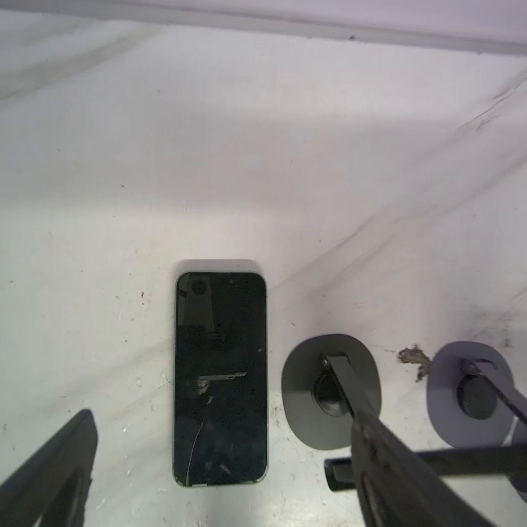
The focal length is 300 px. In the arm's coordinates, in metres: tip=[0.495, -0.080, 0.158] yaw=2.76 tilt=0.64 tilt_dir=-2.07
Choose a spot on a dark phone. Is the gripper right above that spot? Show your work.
Dark phone: at (219, 378)
Going straight down, the gripper lands at: (207, 363)
Gap right in the image ≈ 0.009 m
Gap up in the image ≈ -0.010 m
Image right, in the arm's axes = (cos(yaw), sin(yaw)) = (cos(2.76), sin(2.76)) = (-0.928, 0.372)
Image up, in the arm's axes = (-sin(yaw), cos(yaw)) = (-0.372, -0.928)
Move = gap right × image right + gap up × image up = 0.009 × (-0.928, 0.372) + (-0.010) × (-0.372, -0.928) = (-0.005, 0.013) m
Target = tip + move = (0.495, -0.080) + (-0.005, 0.013) = (0.490, -0.067) m
Length of the move = √((-0.005)² + 0.013²) = 0.014 m
Lined up (within 0.02 m)? 0.014 < 0.02, so yes
